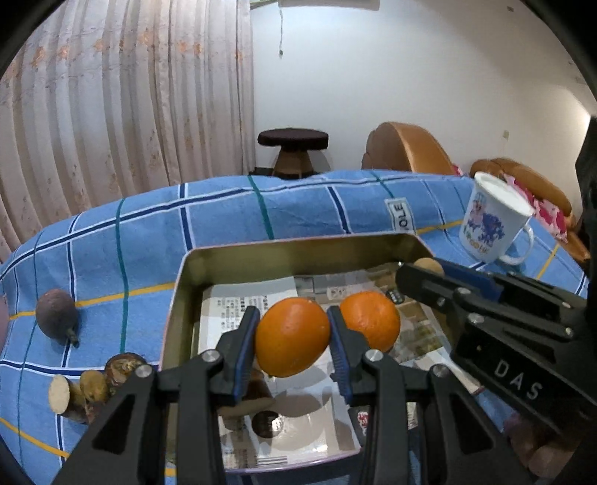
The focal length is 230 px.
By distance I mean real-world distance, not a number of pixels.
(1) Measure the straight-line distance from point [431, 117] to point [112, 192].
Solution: 268.7 cm.
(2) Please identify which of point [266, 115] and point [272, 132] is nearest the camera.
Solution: Point [272, 132].
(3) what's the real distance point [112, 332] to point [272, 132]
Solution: 198.1 cm.
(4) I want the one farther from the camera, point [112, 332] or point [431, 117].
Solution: Point [431, 117].
